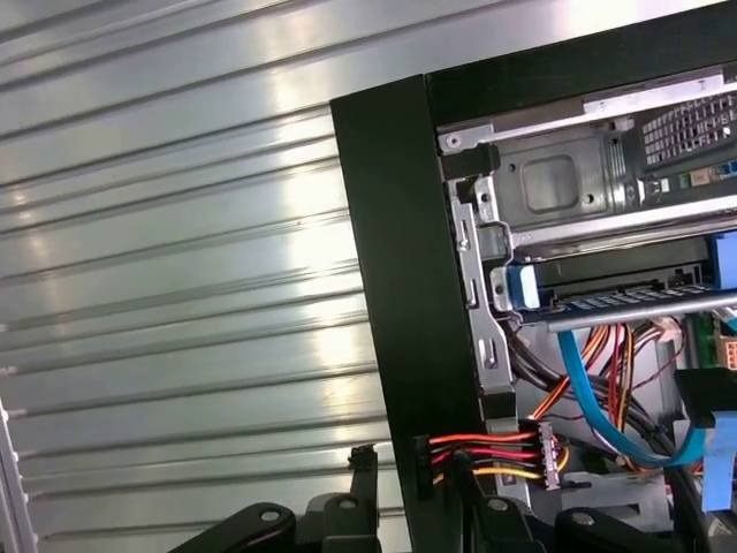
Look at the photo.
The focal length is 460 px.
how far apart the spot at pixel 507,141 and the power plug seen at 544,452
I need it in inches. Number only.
4.6
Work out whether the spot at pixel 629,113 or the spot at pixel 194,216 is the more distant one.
spot at pixel 194,216
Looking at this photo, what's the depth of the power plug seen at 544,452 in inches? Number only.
6.6
